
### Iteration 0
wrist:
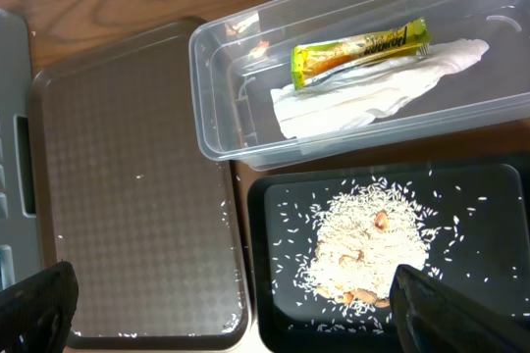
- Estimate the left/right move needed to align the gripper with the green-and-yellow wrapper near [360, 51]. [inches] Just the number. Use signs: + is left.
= -5.1

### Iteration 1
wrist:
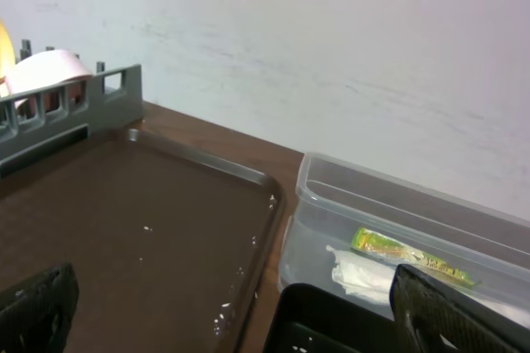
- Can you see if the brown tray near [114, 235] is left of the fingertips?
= Yes.
